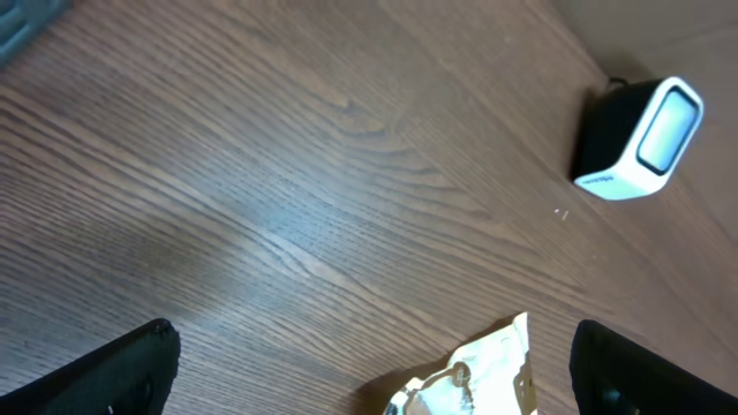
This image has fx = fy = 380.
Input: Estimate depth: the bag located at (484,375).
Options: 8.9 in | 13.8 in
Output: 13.8 in
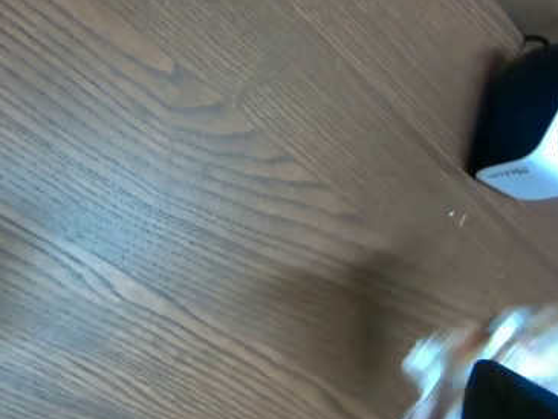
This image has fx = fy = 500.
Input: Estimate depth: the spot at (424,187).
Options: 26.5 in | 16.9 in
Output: 16.9 in
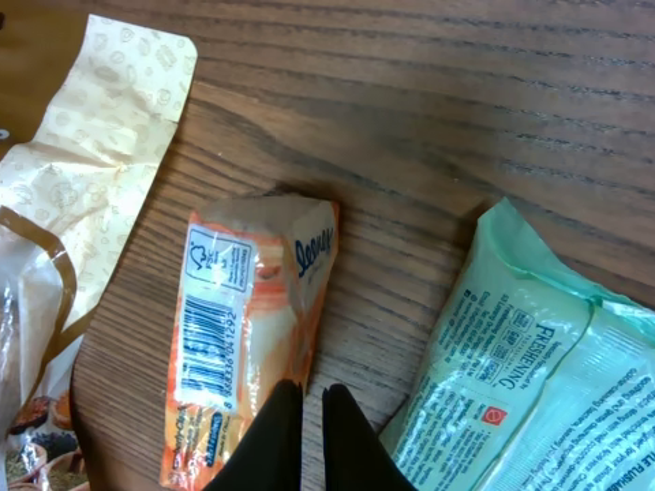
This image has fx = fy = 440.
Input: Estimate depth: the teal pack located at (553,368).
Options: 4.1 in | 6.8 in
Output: 4.1 in
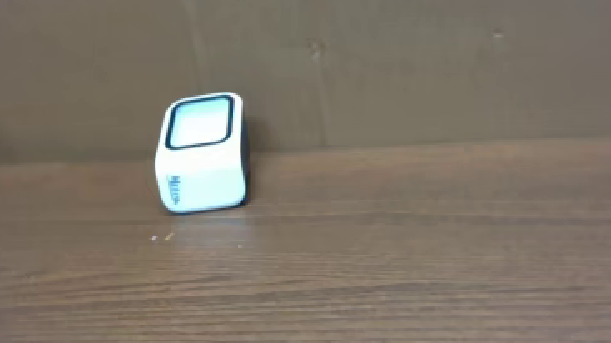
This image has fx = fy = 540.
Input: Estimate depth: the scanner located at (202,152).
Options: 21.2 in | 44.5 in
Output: 21.2 in
